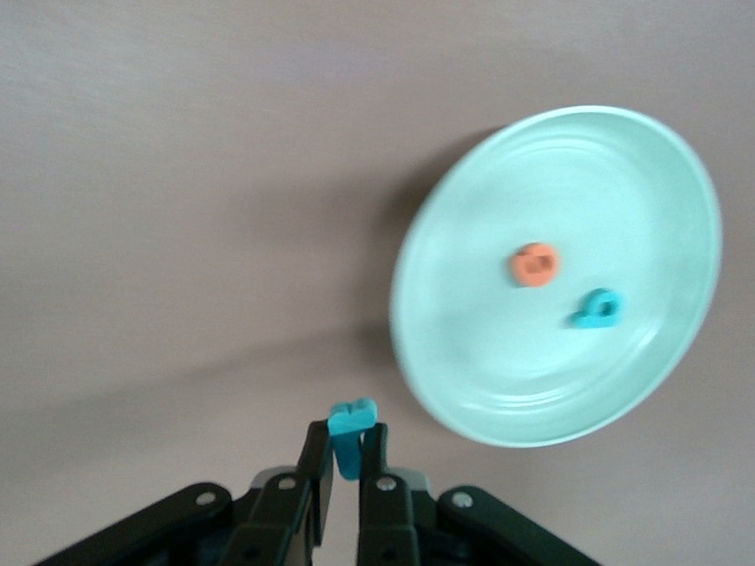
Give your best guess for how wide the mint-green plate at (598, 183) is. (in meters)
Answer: 0.198
